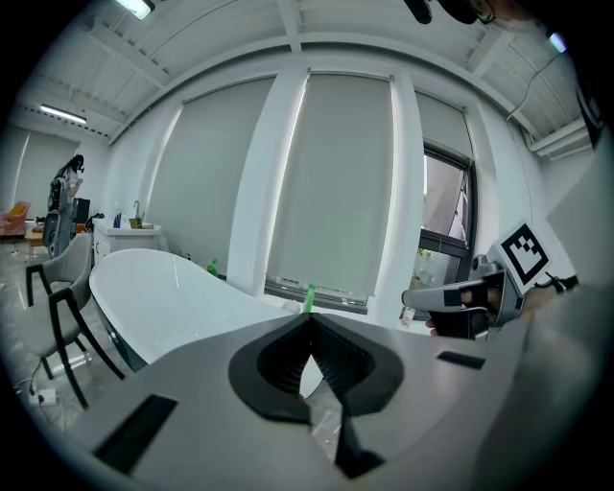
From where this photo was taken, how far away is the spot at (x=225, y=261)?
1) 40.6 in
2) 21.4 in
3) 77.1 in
1
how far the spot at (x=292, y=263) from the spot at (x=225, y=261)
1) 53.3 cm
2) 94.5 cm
1
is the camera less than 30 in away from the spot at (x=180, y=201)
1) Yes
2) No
2
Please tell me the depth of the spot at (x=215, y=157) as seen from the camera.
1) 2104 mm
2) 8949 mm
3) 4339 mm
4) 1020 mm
4
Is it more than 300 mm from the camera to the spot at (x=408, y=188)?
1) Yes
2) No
1
